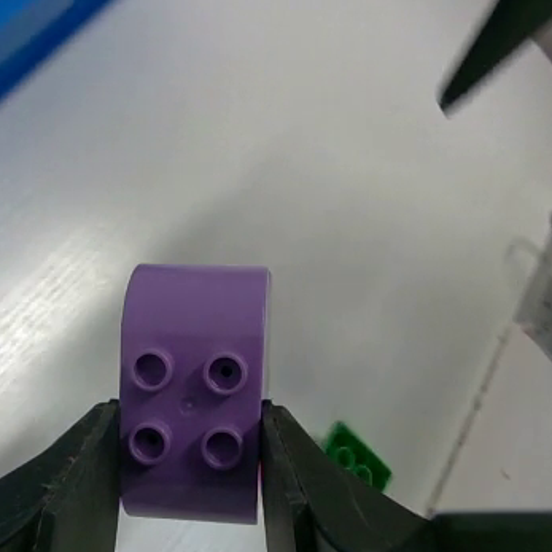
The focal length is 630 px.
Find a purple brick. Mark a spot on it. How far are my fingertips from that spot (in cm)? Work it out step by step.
Where the fingertips would meet: pixel (190, 418), depth ≈ 14.9 cm
Purple brick: pixel (193, 323), depth ≈ 13.7 cm
Forward = object depth − fingertip depth = 13.7 − 14.9 = -1.2 cm
Right of the fingertips ≈ 0.1 cm
Down from the fingertips ≈ -2.2 cm
Straight-line distance = √(forward² + right² + down²) = √((-1.2)² + 0.1² + (-2.2)²) = 2.5 cm
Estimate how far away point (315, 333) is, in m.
0.39
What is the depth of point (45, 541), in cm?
8.0
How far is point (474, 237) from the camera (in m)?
0.50
